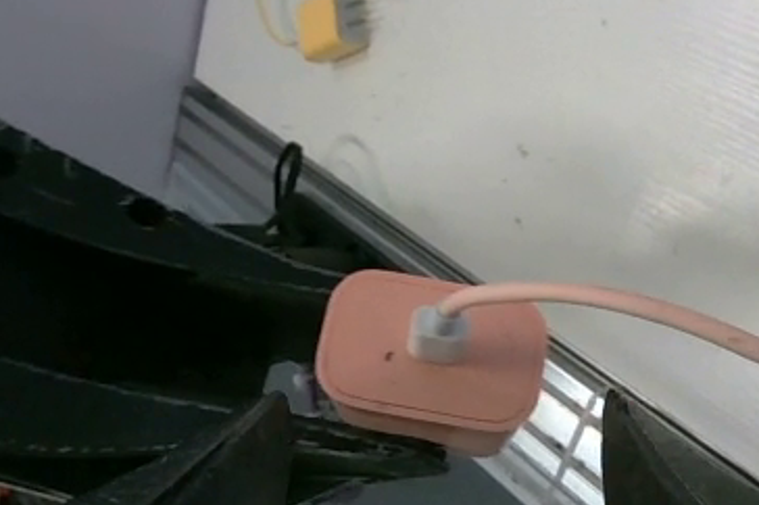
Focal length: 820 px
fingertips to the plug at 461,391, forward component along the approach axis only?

It's 0.3 in.

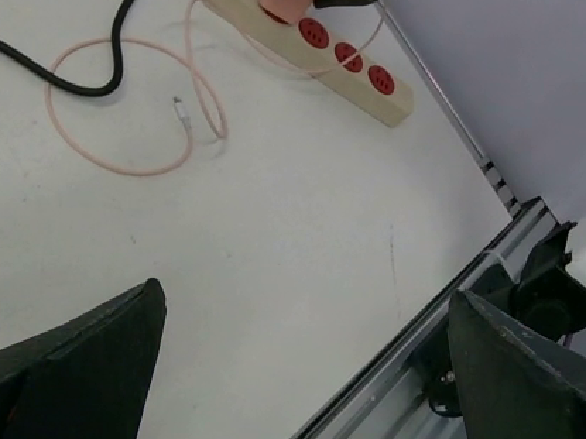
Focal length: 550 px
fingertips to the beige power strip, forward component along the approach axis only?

It's 16.2 in.

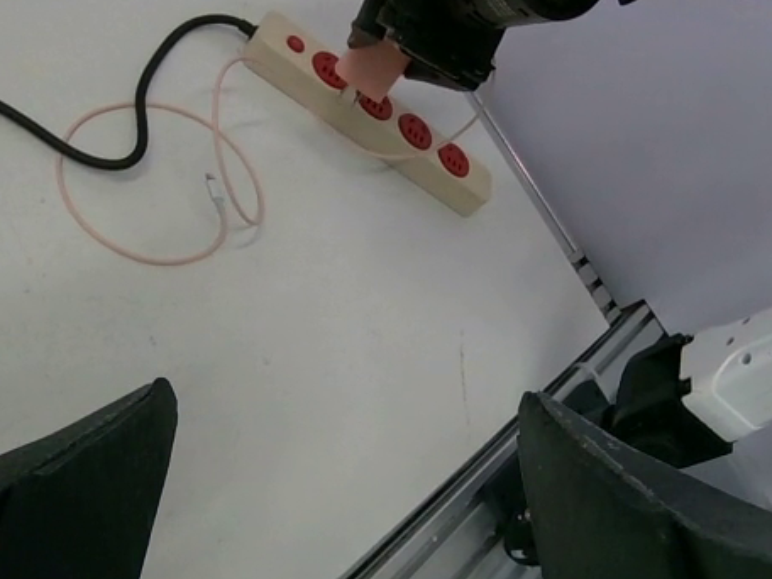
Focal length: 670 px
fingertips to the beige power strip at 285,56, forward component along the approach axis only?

It's 16.2 in.

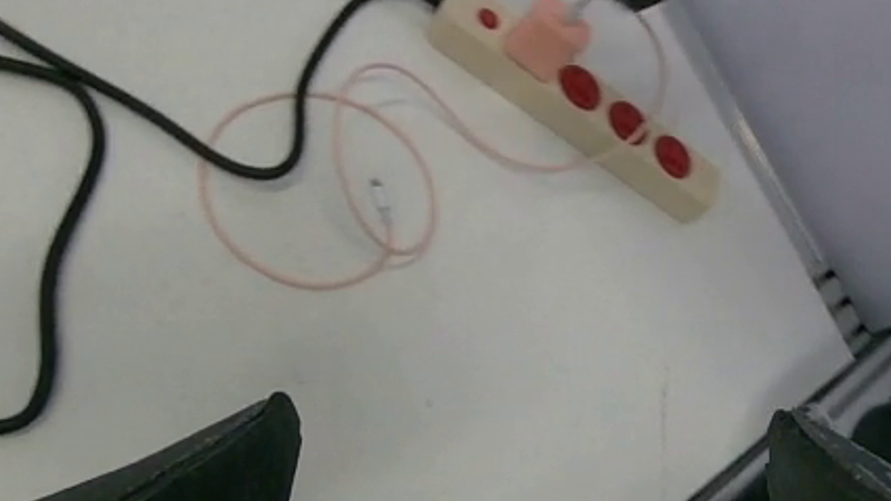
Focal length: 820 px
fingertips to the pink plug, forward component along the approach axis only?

It's 15.9 in.

